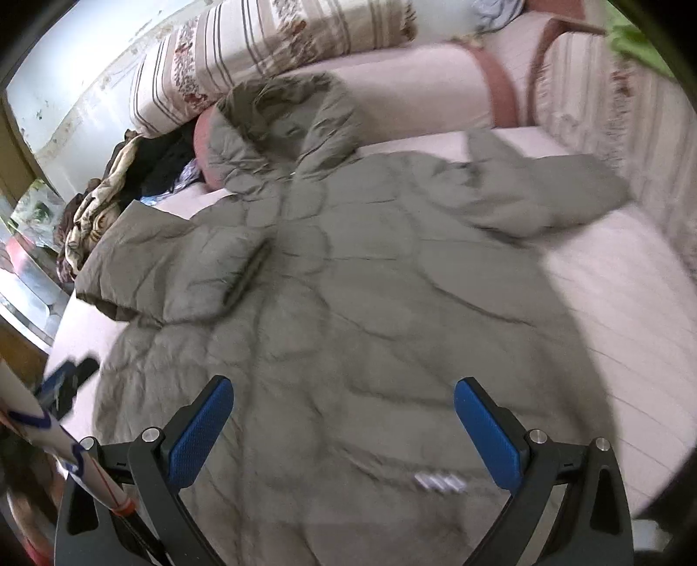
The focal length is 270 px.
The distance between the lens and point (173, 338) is 25 cm.
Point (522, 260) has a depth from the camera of 20 cm.
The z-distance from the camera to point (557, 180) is 26 cm.
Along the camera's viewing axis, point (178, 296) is 26 cm out.
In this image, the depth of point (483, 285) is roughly 20 cm.
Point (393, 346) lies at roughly 19 cm from the camera.
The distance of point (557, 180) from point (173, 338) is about 53 cm.
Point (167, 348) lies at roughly 24 cm from the camera.
